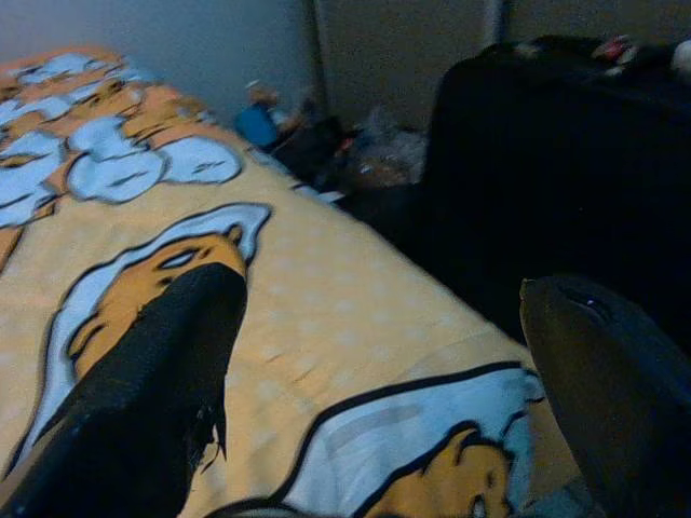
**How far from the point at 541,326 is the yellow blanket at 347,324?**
19.7 centimetres

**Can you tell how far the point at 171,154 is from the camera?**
49.5 centimetres

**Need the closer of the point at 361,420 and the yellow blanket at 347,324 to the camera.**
The point at 361,420

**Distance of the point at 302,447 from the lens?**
23.7 centimetres

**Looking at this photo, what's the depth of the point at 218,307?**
8.5 centimetres

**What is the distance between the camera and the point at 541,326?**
9.4 centimetres

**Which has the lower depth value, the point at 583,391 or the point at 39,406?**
The point at 583,391

